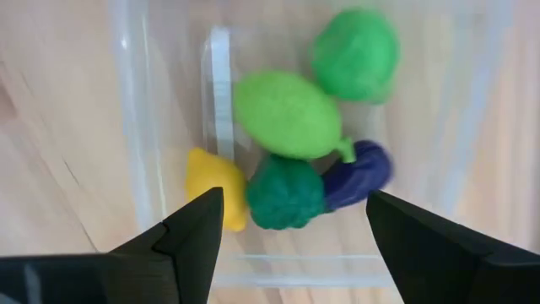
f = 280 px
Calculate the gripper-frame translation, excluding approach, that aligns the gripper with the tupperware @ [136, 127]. left by 109 mm / up by 4 mm
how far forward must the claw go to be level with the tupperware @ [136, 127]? roughly 101 mm
